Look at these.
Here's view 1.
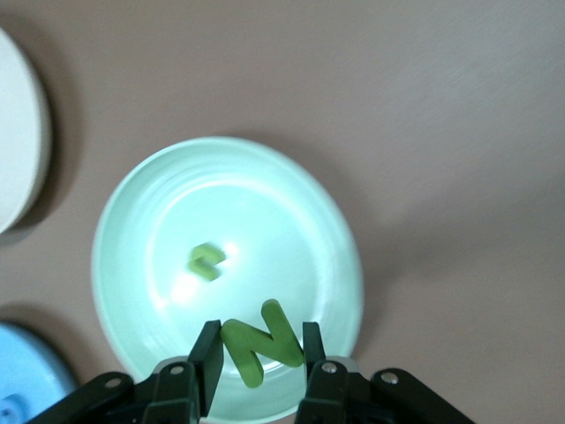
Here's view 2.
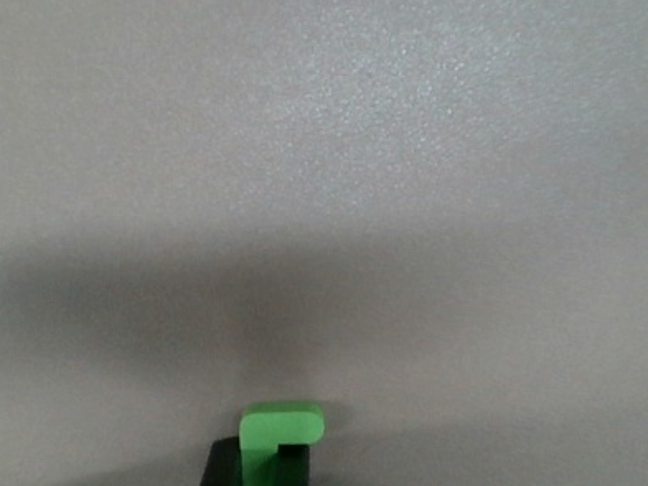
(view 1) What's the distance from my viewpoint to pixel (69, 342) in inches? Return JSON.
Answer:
{"value_in": 11.1}
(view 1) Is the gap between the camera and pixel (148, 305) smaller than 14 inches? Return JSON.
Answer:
{"value": true}
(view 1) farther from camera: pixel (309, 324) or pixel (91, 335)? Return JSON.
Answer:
{"value": "pixel (91, 335)"}
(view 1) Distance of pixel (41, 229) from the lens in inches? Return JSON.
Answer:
{"value_in": 10.7}
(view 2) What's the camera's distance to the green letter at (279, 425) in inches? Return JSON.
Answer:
{"value_in": 5.8}
